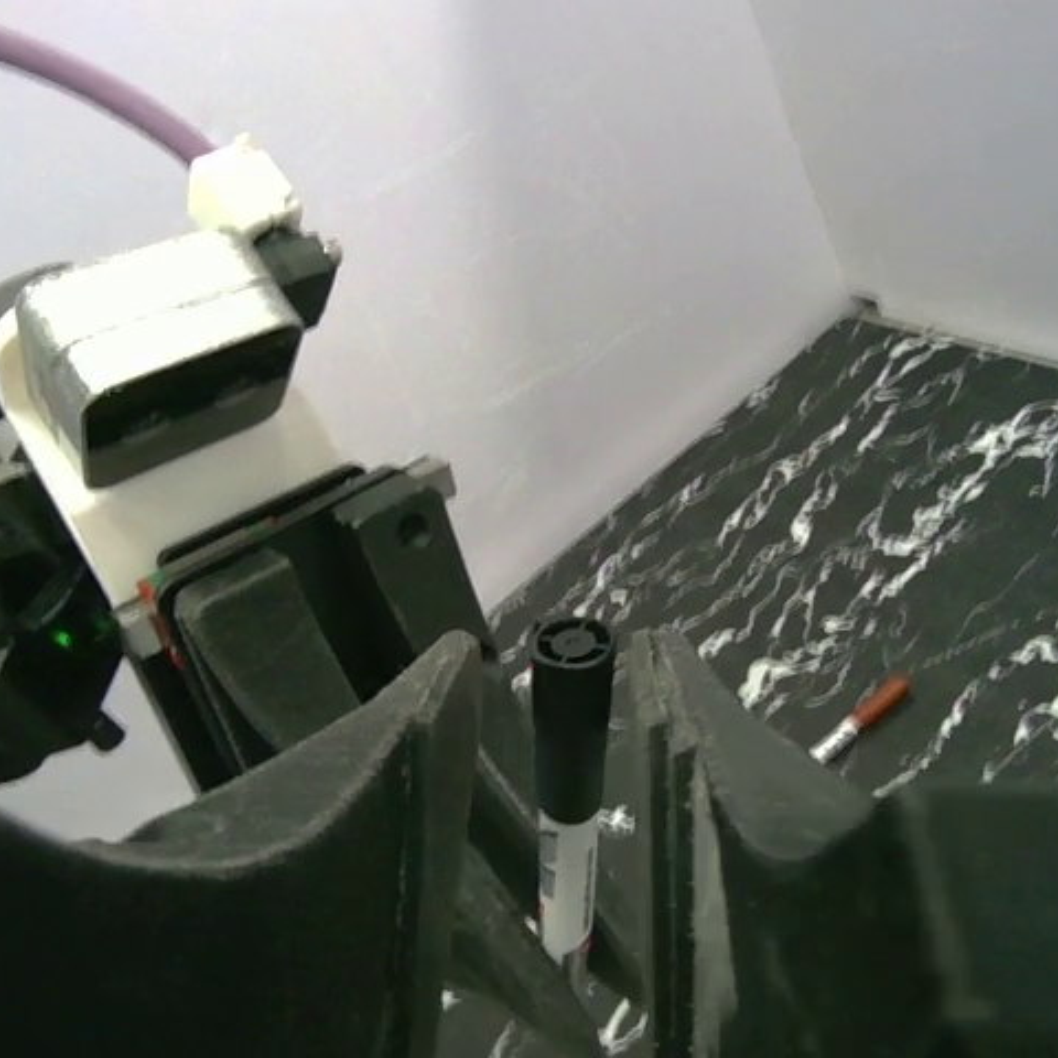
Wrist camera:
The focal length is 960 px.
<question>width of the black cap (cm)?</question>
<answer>1.1 cm.</answer>
